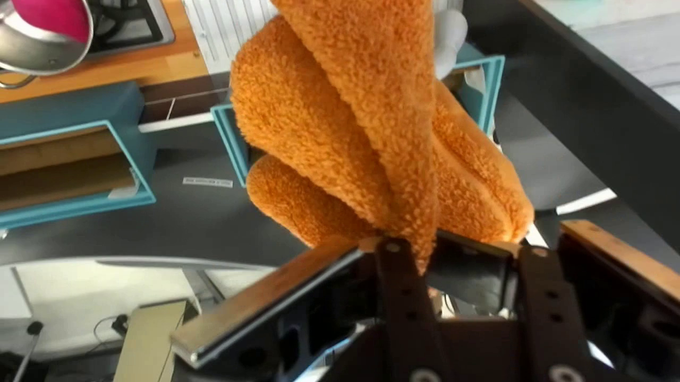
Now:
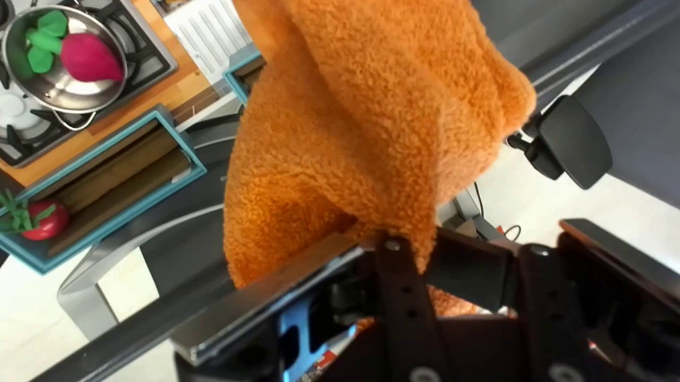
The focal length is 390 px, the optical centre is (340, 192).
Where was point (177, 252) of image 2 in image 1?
hidden
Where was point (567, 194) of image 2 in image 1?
hidden
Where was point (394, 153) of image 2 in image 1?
moved
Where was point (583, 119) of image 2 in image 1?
hidden
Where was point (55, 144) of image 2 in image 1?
out of view
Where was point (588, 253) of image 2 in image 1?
on the gripper
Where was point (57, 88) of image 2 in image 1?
out of view
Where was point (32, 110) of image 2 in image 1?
out of view
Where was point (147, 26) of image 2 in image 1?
out of view
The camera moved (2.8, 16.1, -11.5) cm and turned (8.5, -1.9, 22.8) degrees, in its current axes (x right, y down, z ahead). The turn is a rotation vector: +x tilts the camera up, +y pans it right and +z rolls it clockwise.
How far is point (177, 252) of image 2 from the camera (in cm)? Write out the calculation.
Same point in image 1: hidden, so can't triangulate
Depth by eye ≈ 84.2 cm
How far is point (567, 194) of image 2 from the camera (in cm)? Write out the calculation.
Same point in image 1: hidden, so can't triangulate
Depth by eye ≈ 198.6 cm
